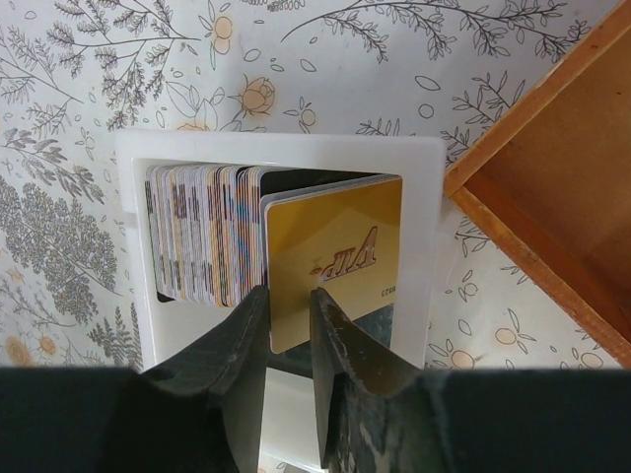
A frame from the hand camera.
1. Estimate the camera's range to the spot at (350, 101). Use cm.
About 19.6 cm
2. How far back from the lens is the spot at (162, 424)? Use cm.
About 4.3 cm
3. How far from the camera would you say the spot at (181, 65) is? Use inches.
About 8.9 in
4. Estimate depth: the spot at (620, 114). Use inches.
About 6.1 in
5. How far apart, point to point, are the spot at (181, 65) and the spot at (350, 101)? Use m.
About 0.098 m
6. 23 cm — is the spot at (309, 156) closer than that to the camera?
Yes
